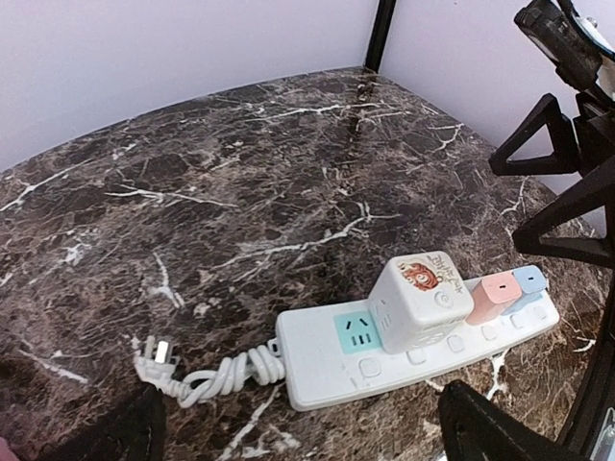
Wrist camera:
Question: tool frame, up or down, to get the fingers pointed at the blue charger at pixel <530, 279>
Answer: down

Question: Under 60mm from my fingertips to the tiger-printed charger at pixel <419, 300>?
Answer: no

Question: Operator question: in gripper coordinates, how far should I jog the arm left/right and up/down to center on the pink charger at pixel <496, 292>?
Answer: right by 162mm, down by 57mm

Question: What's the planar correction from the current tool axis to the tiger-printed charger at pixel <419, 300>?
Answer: right by 76mm, down by 38mm

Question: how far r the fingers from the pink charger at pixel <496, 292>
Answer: roughly 219mm

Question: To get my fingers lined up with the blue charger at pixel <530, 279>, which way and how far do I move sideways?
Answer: right by 212mm

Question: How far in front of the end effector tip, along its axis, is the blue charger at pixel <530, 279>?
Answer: roughly 152mm

